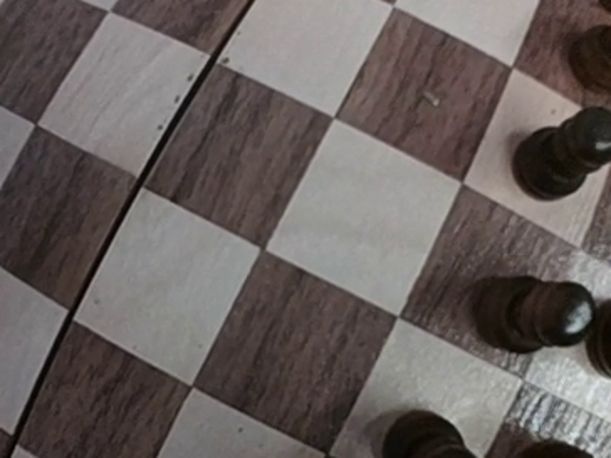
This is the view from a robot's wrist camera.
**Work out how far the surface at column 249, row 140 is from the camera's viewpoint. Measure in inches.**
4.5 inches or so.

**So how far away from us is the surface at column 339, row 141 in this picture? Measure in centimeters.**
Approximately 11.6 centimeters.

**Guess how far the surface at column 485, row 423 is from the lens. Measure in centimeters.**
It's about 10.8 centimeters away.

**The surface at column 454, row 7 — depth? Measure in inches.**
Close to 4.8 inches.

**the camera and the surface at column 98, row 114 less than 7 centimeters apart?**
No.

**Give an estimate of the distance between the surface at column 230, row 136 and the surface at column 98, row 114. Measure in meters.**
It comes to 0.030 meters.

